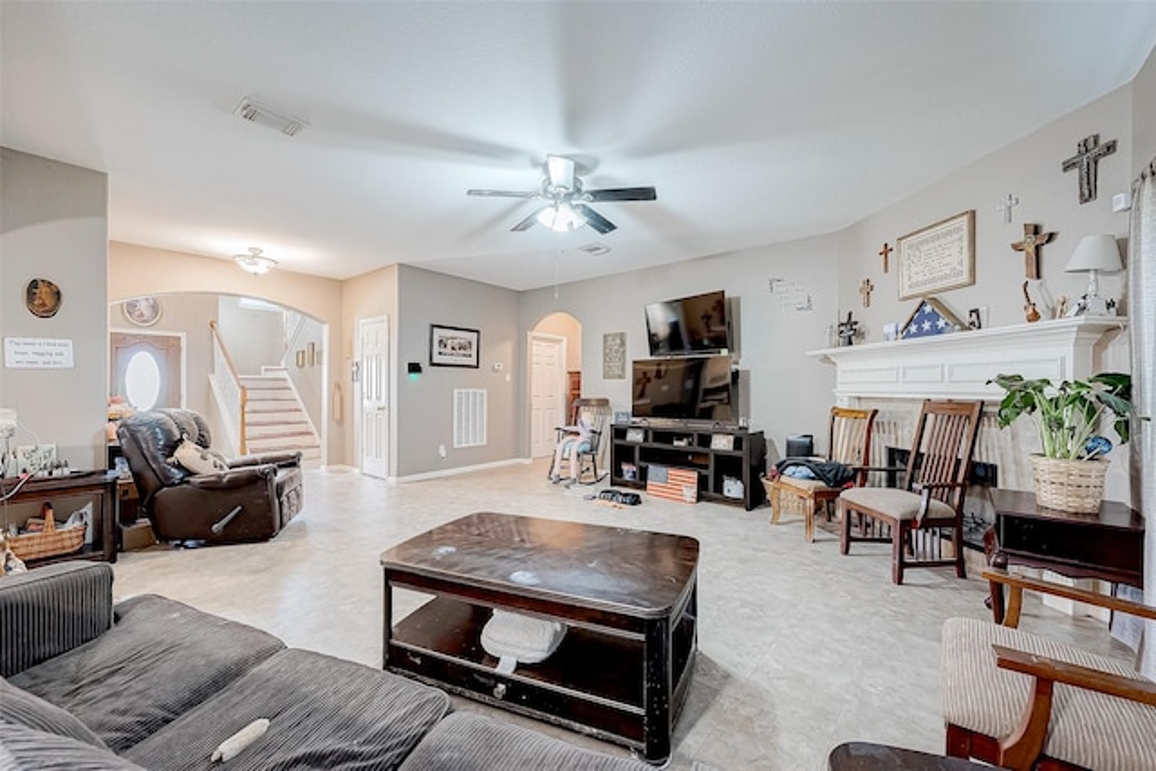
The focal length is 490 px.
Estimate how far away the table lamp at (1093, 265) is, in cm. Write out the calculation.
Edge pixels: (1092, 235), (1092, 314)
Physical size ~ 38.6 cm
Size in the image = 314 - 235 = 79 px
Distance from the camera = focal length * physical size / size in the image = 490 * 38.6 / 79 = 239.4 cm
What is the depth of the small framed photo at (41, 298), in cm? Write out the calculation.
Edge pixels: (42, 278), (42, 319)
Physical size ~ 26.5 cm
Size in the image = 319 - 278 = 41 px
Distance from the camera = focal length * physical size / size in the image = 490 * 26.5 / 41 = 316.7 cm
